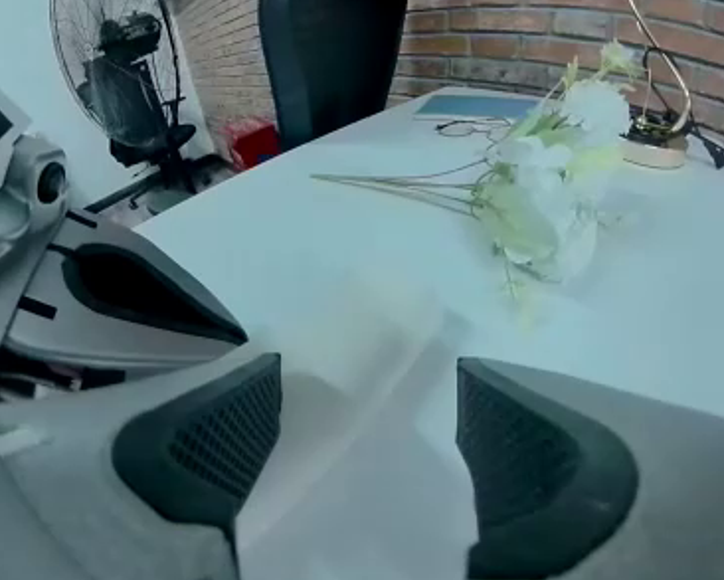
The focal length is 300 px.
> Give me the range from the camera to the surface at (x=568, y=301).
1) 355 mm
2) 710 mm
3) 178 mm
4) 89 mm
3)
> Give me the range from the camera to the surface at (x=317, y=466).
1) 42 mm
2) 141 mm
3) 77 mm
2)
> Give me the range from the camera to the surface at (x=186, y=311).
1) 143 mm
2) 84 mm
1)
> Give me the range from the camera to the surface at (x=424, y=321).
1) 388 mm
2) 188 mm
2)
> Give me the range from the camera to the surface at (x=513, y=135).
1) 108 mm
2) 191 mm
2)
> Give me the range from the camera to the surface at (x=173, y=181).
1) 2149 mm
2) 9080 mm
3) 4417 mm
1)
